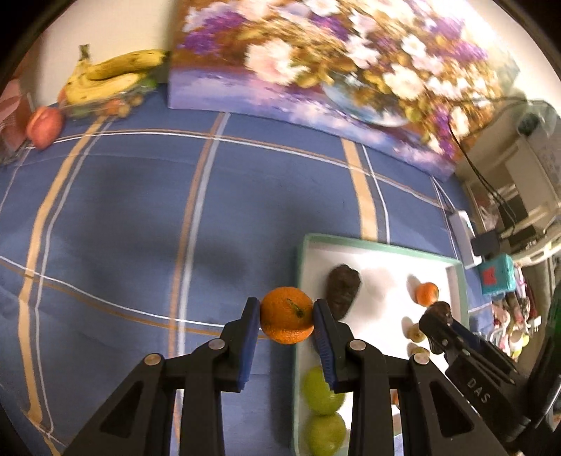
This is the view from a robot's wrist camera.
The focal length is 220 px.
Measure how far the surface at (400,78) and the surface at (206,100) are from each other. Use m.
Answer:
About 0.30 m.
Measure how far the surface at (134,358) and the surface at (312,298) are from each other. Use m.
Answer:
About 0.19 m.
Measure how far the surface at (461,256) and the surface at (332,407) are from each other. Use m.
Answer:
About 0.38 m.
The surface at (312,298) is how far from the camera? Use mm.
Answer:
About 214 mm.
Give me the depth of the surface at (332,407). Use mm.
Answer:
About 152 mm.
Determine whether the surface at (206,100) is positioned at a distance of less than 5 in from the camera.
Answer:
No.
